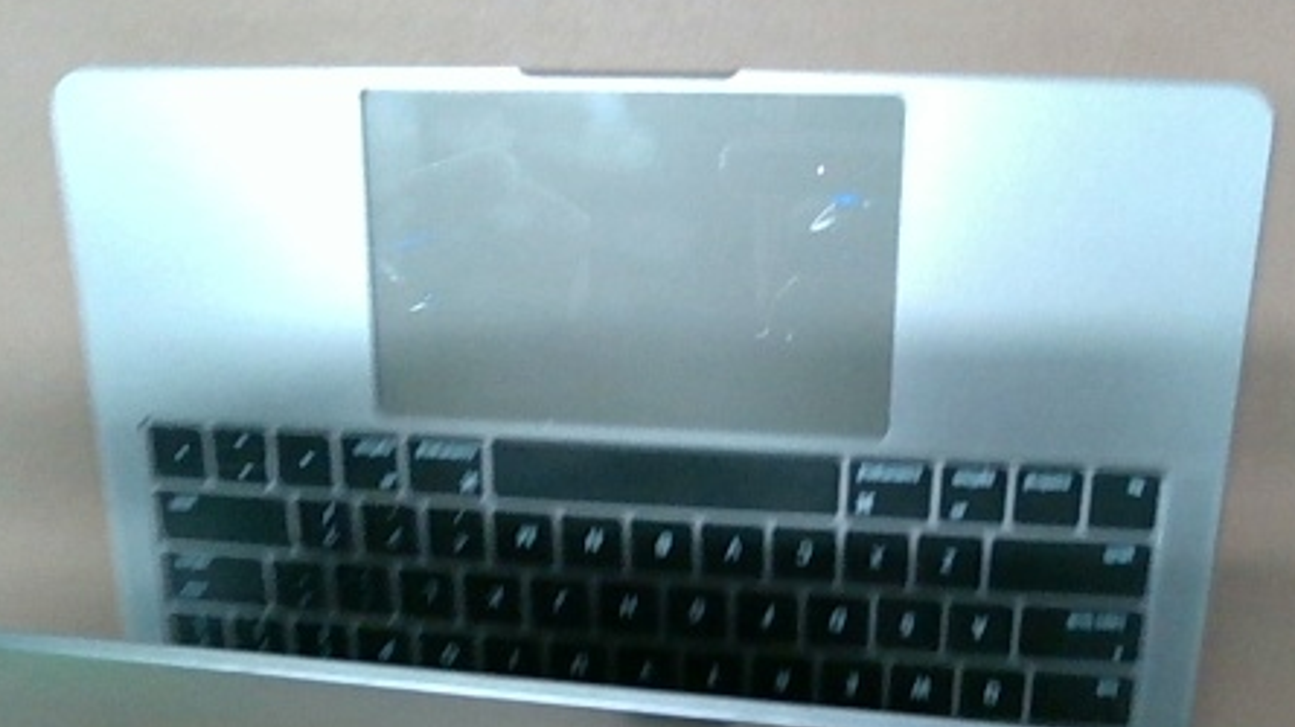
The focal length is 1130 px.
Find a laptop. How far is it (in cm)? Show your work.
Position in the image: (772, 394)
Endpoints: (93, 384), (1233, 414)
Size in pixels = sqrt((1233 - 93)^2 + (414 - 384)^2) = 1140 px
Real size ≈ 30.3 cm
Distance from the camera = focal length * real size / size in pixels = 1130 * 30.3 / 1140 = 30.0 cm
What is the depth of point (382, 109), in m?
0.281
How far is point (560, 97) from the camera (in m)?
0.275
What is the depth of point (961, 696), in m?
0.304
